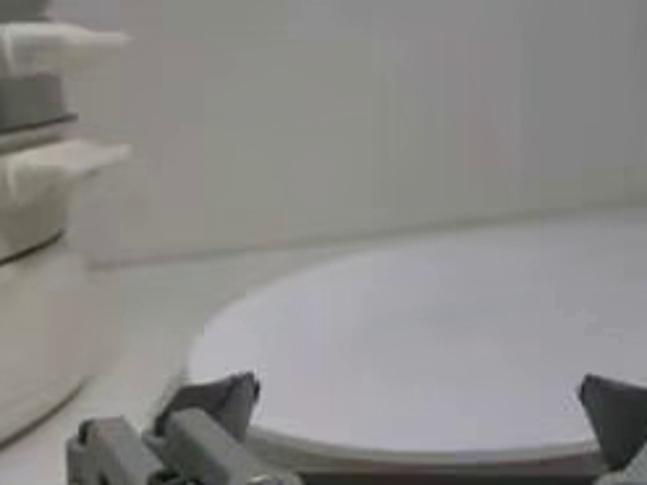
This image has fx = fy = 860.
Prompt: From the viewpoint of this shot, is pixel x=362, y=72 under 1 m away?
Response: yes

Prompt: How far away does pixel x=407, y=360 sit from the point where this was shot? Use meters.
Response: 0.465 m

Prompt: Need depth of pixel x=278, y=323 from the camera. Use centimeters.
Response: 49.0 cm

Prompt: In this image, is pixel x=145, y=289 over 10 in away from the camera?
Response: yes

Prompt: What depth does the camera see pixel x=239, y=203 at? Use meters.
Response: 0.772 m

